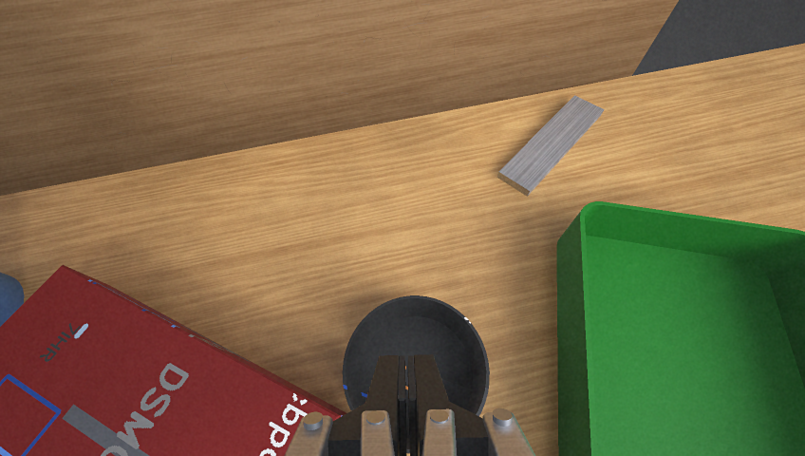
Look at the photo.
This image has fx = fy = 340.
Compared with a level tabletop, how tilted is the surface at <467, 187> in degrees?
0 deg.
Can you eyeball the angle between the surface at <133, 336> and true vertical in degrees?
90 deg.
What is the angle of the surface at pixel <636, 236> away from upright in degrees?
0 deg.
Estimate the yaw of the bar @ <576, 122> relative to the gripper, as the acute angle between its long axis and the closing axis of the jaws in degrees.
46 deg.
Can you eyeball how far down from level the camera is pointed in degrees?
60 deg.
